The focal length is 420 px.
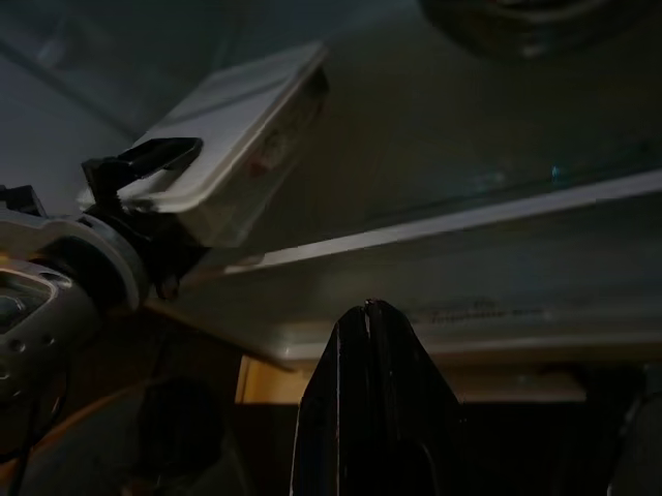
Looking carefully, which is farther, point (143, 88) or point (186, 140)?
point (143, 88)

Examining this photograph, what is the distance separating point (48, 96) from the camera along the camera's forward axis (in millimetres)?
313

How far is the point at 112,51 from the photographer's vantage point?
36.2cm

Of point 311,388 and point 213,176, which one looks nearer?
point 311,388

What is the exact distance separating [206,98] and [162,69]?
8.8 centimetres

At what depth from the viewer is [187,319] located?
385 mm

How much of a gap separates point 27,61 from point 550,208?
1.184 ft

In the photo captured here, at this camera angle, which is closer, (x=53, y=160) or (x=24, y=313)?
(x=24, y=313)

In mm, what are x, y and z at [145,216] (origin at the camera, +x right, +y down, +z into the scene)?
(-106, -14, 240)

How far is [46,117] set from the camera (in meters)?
0.31

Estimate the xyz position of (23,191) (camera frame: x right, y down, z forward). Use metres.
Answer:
(-0.198, -0.032, 0.269)

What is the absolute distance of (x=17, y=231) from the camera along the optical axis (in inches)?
9.03

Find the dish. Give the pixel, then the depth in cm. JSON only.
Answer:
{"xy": [233, 129], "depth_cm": 27.5}

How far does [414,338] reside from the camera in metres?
0.09

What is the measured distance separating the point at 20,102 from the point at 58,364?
8.10 inches

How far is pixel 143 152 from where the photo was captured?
0.26 metres

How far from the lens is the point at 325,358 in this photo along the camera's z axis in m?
0.08

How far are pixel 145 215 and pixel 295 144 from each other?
0.12 meters
